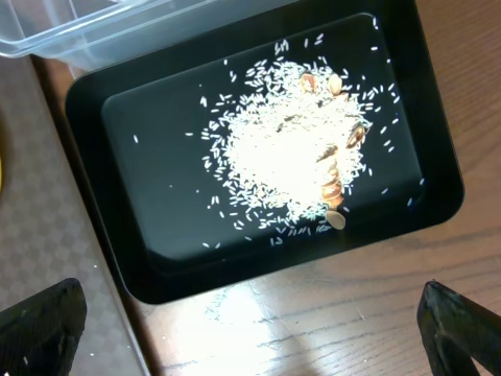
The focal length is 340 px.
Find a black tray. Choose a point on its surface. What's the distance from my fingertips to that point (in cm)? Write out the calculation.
Where the fingertips would meet: pixel (246, 311), depth ≈ 9.5 cm
Black tray: pixel (133, 100), depth ≈ 29.4 cm
Ahead = object depth - fingertip depth = 29.4 - 9.5 = 19.9 cm
Right of the fingertips ≈ -9.9 cm
Down from the fingertips ≈ -10.9 cm
Straight-line distance = √(ahead² + right² + down²) = √(19.9² + (-9.9)² + (-10.9)²) = 24.8 cm
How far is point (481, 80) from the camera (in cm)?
28.2
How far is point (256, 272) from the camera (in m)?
0.279
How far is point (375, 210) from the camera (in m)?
0.295
